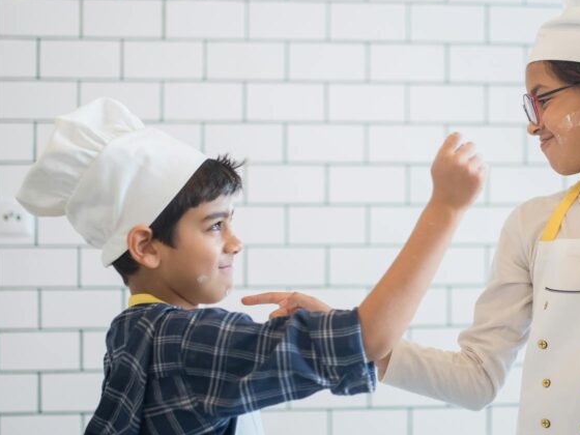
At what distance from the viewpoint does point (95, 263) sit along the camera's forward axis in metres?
2.84

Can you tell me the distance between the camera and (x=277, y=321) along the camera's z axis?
1277 mm

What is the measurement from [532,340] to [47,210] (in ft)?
2.93

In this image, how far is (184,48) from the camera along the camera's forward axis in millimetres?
2891

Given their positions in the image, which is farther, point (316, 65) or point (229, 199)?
point (316, 65)

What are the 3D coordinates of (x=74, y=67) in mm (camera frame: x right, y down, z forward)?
(-624, -433, 2878)

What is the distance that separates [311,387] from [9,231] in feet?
5.89

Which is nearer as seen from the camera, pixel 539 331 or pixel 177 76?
pixel 539 331

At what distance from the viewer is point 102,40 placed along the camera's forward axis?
2.88 m

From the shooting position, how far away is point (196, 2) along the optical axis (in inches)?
114

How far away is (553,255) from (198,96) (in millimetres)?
1413

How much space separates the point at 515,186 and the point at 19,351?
1543 mm

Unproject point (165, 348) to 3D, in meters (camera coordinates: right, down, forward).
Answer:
(-0.17, 0.18, 1.35)

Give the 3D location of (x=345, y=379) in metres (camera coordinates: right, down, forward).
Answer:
(0.07, 0.21, 1.21)

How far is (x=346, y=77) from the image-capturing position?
291 centimetres

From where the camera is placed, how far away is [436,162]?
122 cm

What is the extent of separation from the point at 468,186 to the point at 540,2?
1.91 meters

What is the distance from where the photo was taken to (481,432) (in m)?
2.87

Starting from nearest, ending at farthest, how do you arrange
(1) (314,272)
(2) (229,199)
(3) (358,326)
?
(3) (358,326) → (2) (229,199) → (1) (314,272)

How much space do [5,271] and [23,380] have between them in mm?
317

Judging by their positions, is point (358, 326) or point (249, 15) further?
point (249, 15)

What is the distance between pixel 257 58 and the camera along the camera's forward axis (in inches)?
114

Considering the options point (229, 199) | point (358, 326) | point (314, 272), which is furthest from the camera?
point (314, 272)
